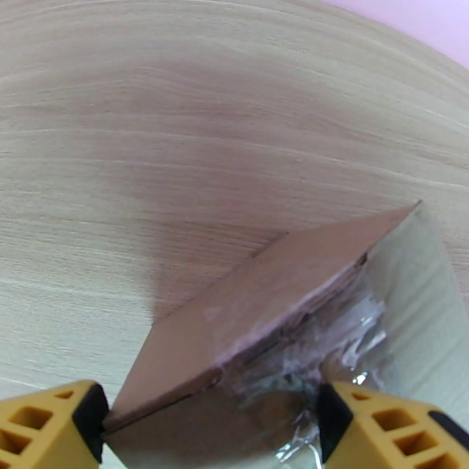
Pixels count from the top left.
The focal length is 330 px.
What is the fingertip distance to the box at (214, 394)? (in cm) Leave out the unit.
1.2
